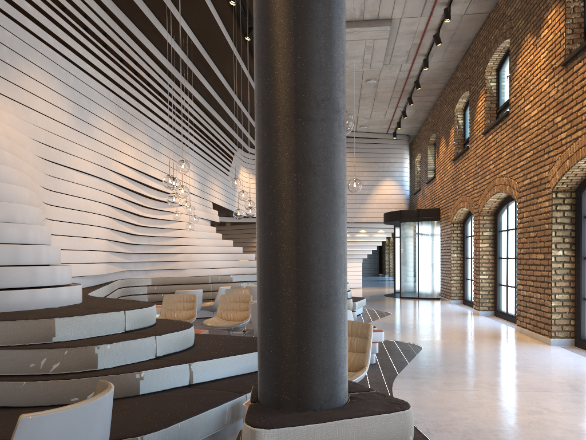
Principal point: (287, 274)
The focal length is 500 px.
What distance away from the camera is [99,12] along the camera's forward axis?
773 cm

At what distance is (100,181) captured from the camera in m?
7.54

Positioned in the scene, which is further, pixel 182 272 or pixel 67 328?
pixel 182 272

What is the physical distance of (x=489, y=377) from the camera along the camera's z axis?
17.7ft

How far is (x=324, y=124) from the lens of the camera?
6.31ft

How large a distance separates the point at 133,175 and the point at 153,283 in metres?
3.06

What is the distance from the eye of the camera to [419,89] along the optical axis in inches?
576

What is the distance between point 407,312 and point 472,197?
3019mm

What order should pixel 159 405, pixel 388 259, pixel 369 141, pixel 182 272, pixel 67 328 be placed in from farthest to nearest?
pixel 388 259
pixel 369 141
pixel 182 272
pixel 67 328
pixel 159 405

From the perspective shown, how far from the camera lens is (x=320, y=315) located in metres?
1.94

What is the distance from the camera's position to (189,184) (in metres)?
11.9

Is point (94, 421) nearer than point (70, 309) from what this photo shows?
Yes

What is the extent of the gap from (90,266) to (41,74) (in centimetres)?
256

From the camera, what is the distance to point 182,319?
7.75 metres

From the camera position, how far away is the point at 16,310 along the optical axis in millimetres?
3889

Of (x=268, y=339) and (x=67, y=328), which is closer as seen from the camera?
(x=268, y=339)

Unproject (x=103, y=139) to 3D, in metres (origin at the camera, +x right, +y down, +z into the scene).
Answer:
(-2.77, -2.03, 7.60)

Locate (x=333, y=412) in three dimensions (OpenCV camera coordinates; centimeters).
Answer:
(18, 52, 191)

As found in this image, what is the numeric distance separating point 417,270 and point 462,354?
911 centimetres

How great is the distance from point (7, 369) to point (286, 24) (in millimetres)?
2742

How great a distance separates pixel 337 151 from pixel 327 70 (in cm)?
30

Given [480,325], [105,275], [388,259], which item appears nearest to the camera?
[105,275]

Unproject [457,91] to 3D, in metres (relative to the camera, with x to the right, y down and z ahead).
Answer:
(4.37, -4.69, 12.93)
